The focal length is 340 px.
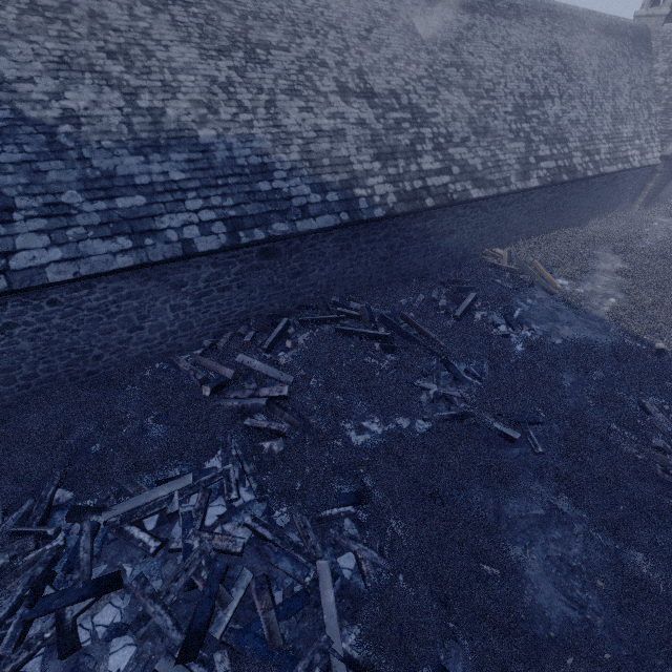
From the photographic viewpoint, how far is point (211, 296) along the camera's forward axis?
8258mm

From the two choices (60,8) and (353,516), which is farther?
(60,8)

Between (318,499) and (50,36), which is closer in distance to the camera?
(318,499)

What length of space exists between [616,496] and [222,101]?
472 inches

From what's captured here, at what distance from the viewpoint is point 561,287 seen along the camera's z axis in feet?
40.0

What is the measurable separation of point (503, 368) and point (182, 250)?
26.8ft

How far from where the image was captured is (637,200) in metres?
19.7

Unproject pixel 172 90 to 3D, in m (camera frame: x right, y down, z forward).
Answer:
(-3.75, -5.63, 7.71)

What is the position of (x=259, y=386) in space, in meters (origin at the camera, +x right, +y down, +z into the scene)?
(-1.80, 1.20, 7.94)

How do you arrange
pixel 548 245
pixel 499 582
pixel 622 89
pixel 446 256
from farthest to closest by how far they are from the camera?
1. pixel 622 89
2. pixel 548 245
3. pixel 446 256
4. pixel 499 582

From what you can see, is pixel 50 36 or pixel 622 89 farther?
pixel 622 89

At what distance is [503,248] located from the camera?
14.7 metres

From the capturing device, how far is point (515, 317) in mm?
10680

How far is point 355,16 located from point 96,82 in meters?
8.60

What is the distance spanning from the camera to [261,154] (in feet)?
27.4

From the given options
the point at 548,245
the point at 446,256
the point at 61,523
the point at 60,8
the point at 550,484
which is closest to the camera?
the point at 61,523

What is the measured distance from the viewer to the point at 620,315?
11.3 metres

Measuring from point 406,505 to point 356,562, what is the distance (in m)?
1.20

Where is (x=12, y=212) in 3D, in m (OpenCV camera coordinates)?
(-5.84, -2.22, 6.06)

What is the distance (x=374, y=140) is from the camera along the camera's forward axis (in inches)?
394

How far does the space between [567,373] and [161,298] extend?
10.3 m

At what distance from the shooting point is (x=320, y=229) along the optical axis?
342 inches

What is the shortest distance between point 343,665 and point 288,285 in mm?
7698
